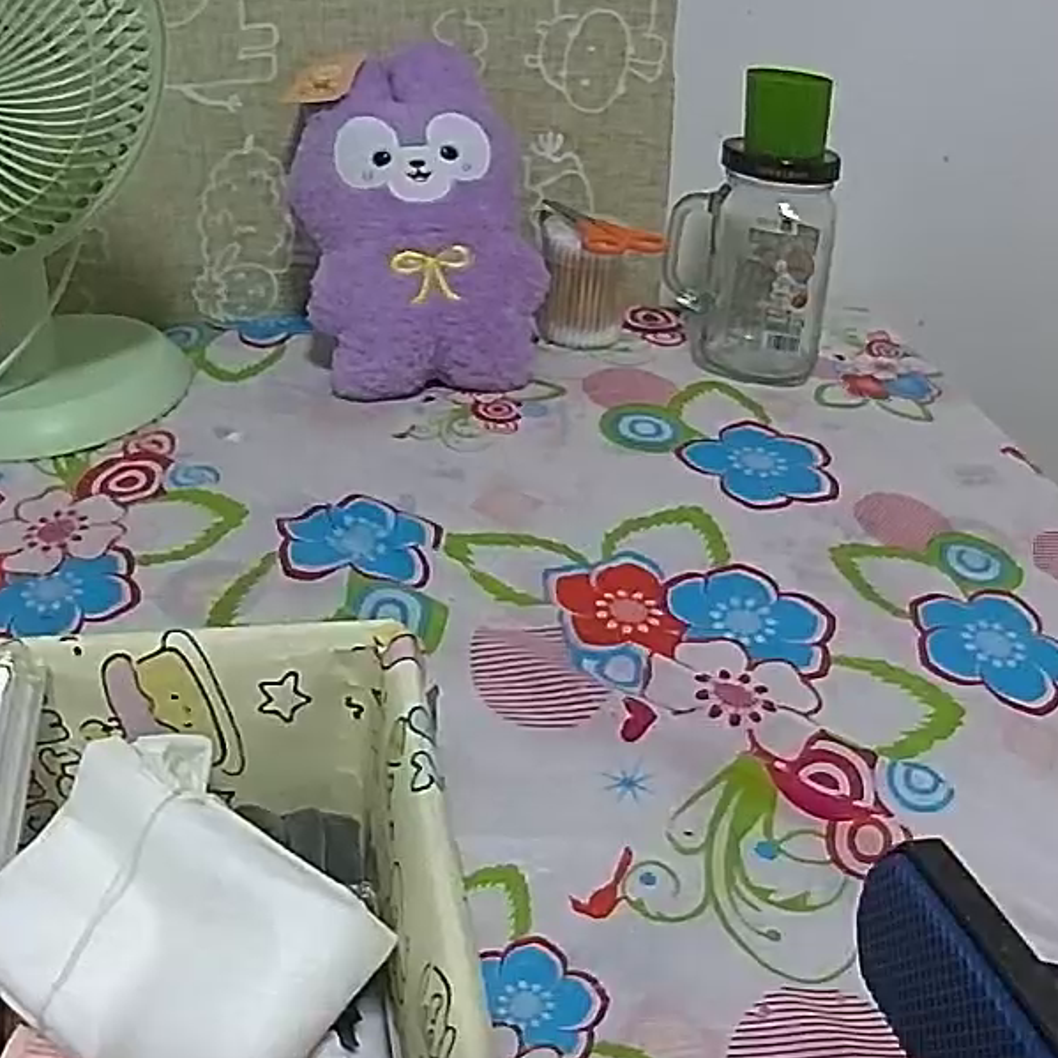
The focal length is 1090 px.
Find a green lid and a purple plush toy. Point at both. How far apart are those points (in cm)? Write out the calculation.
Green lid: pixel (788, 103), depth ~ 56.4 cm
Purple plush toy: pixel (405, 175), depth ~ 60.4 cm
Gap across the image ~ 22.4 cm
Depth gap = 60.4 - 56.4 = 4.0 cm
Straight-line distance = sqrt(gap across the image**2 + depth gap**2) = sqrt(22.4**2 + 4.0**2) = 22.8 cm
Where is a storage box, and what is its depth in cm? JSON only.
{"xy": [317, 717], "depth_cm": 28.9}
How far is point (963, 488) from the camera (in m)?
0.531
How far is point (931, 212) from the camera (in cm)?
74.2
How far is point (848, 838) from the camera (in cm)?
33.4
